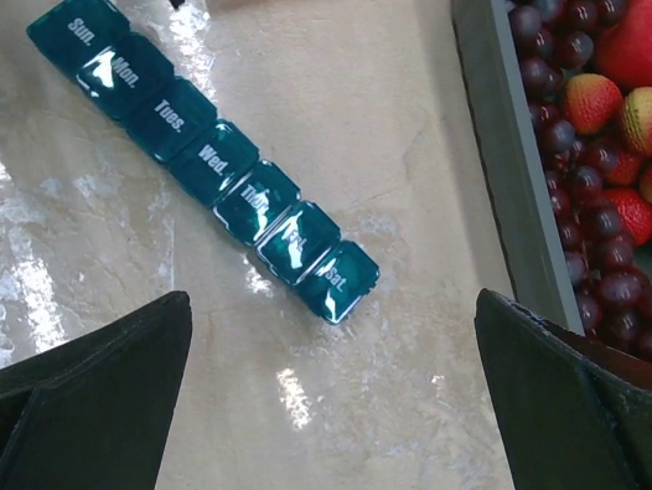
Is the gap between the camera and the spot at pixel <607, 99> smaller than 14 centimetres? No.
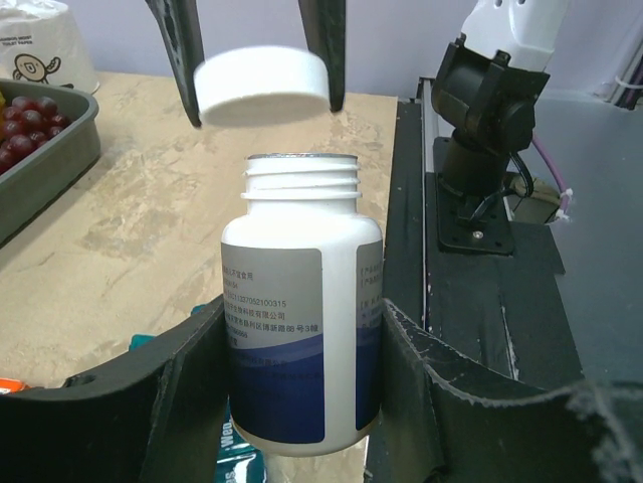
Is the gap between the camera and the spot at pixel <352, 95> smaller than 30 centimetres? No.
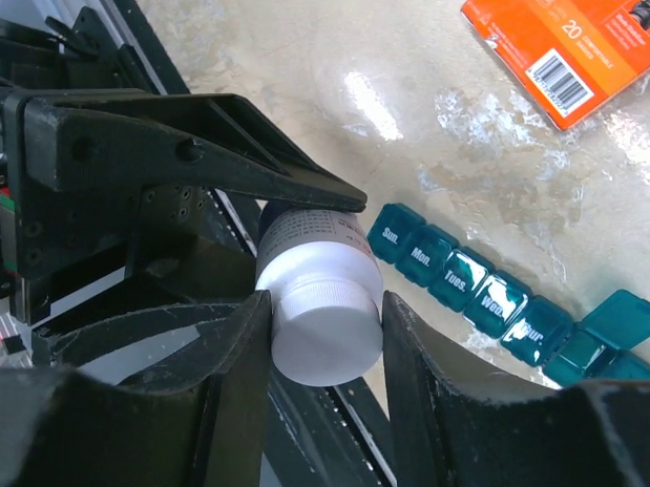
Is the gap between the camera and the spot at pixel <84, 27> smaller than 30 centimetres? No.
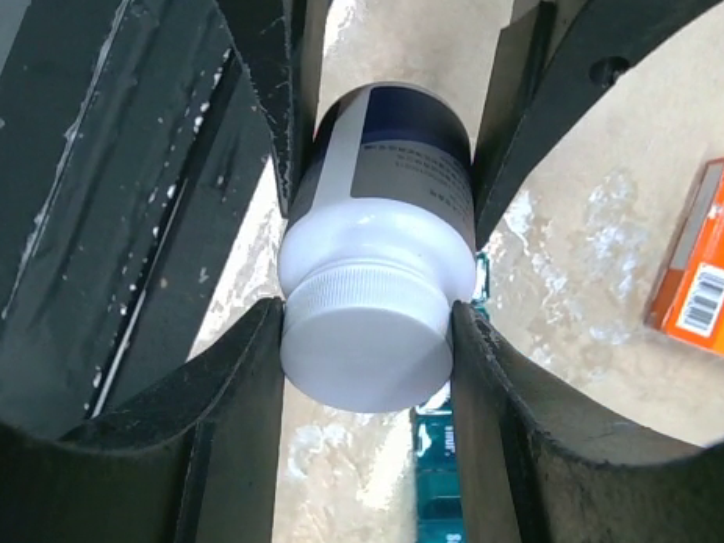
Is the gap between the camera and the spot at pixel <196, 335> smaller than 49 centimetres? Yes.
